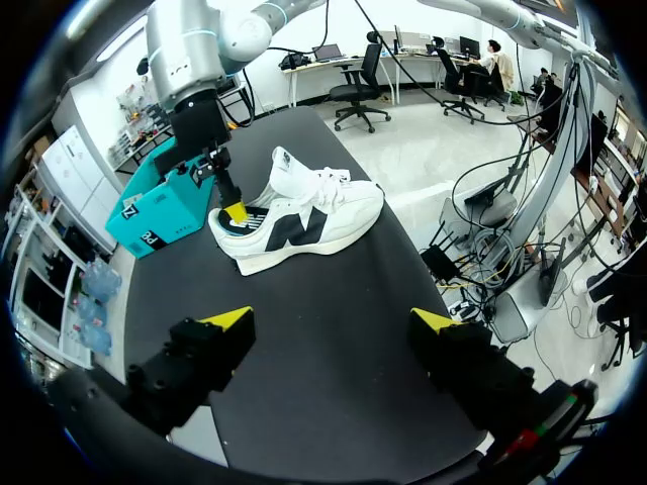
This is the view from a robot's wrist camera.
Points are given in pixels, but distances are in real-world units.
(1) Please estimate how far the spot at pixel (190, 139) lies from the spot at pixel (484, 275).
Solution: About 45 inches, straight-line.
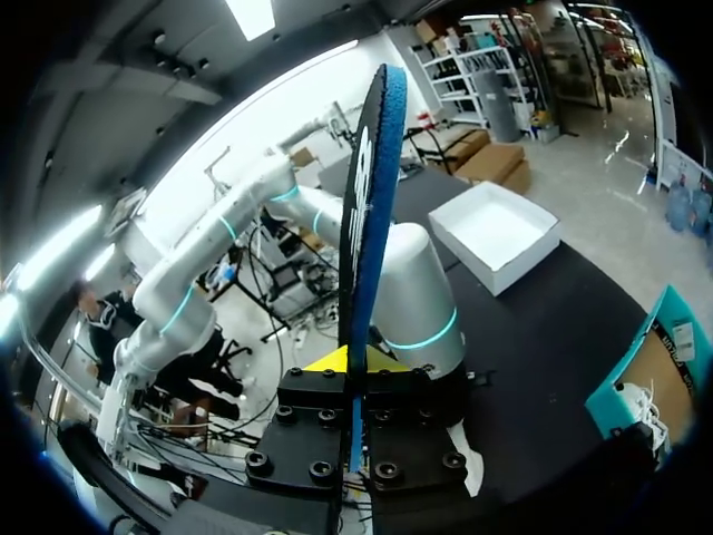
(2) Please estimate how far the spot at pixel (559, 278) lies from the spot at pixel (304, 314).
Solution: About 80 inches, straight-line.
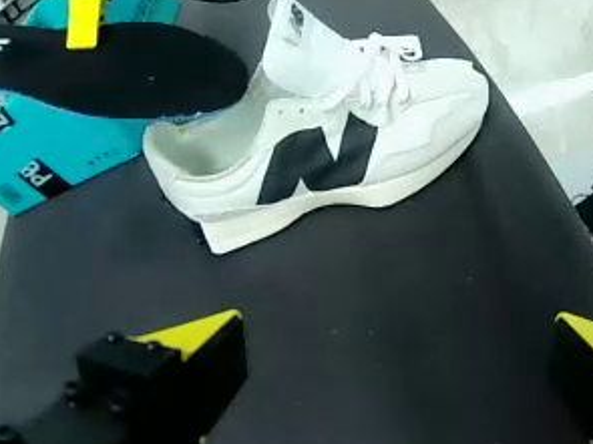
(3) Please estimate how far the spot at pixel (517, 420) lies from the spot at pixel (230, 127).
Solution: About 12 inches, straight-line.
